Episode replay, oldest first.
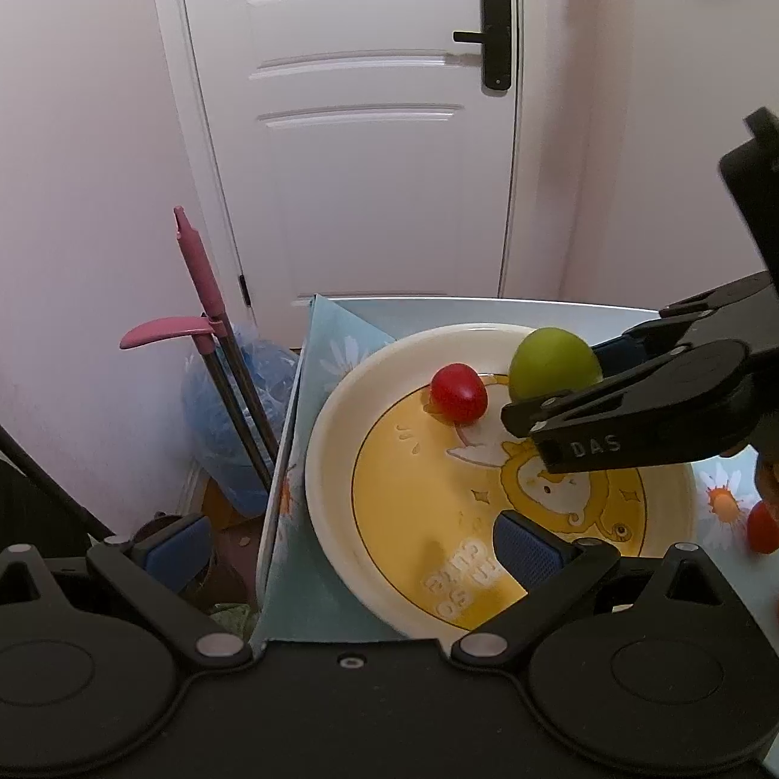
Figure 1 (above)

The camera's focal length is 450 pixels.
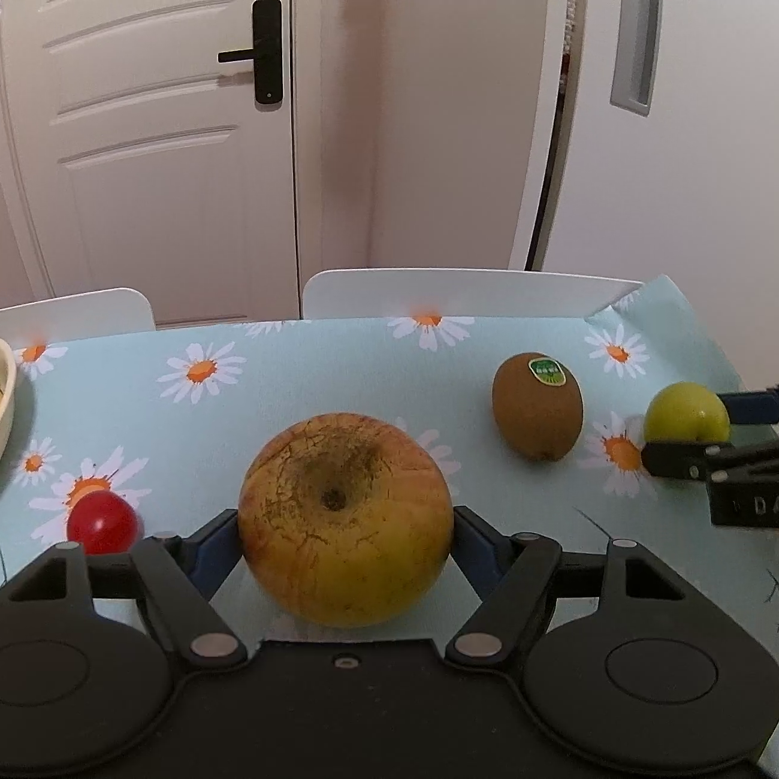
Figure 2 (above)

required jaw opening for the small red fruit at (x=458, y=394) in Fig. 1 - 35 millimetres
